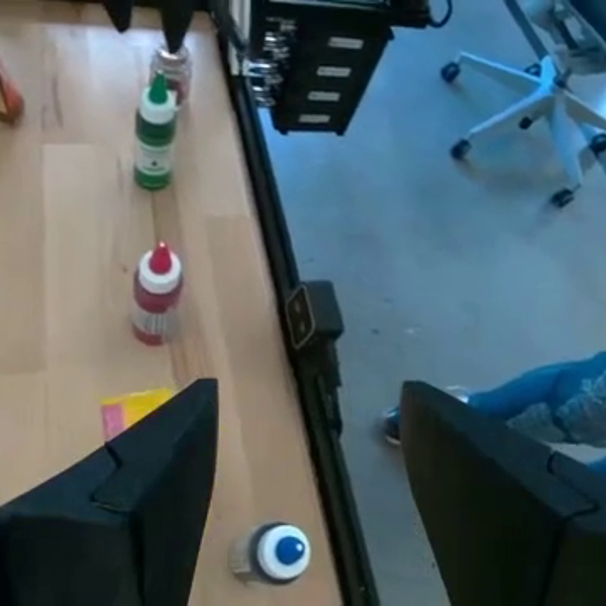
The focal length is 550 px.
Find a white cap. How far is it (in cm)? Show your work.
Position in the image: (283, 552)
Edge pixels: (256, 552), (310, 552)
Size in pixels = 310 - 256 = 54 px
Actual size ≈ 3.0 cm
Depth = focal length · actual size / size in pixels = 550 · 3.0 / 54 = 30.6 cm
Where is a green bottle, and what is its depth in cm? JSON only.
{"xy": [157, 116], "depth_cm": 43.4}
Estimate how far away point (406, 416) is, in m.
0.10
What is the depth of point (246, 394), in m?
0.44
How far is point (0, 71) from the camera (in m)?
0.46
